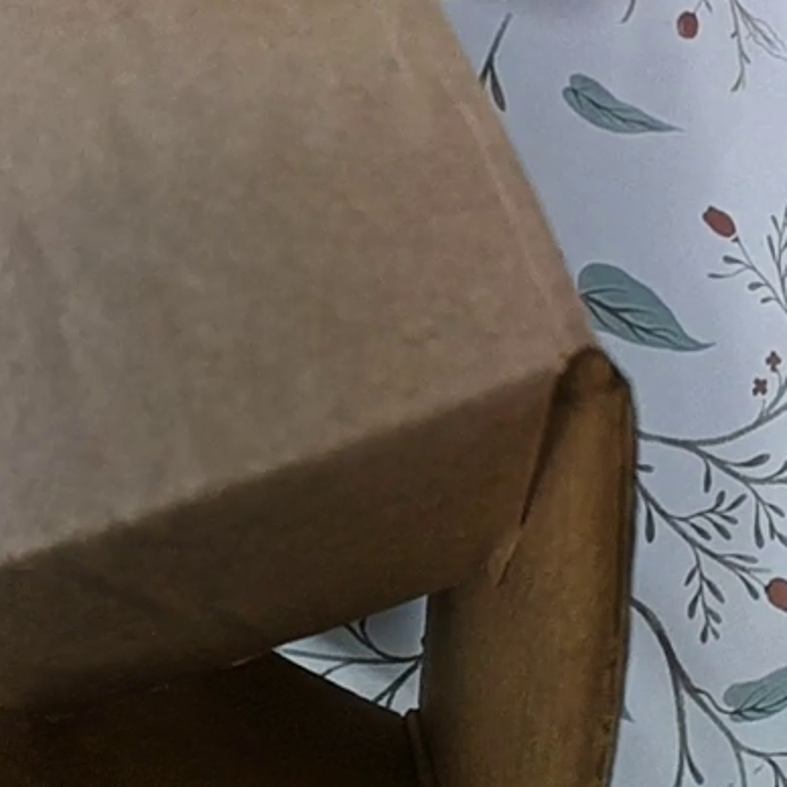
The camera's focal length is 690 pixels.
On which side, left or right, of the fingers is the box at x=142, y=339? left
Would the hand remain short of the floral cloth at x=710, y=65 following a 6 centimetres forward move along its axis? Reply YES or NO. YES
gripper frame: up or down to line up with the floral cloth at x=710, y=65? up
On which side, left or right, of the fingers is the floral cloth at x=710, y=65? right
